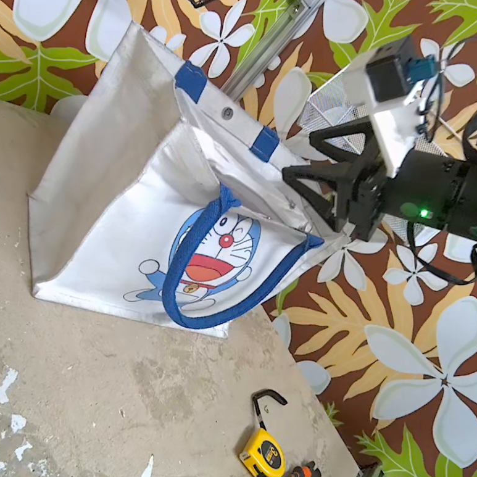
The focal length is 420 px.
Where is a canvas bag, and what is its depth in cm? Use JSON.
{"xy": [164, 199], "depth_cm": 39.6}
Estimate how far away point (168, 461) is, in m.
0.442
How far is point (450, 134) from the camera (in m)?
0.664
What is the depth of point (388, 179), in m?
0.361
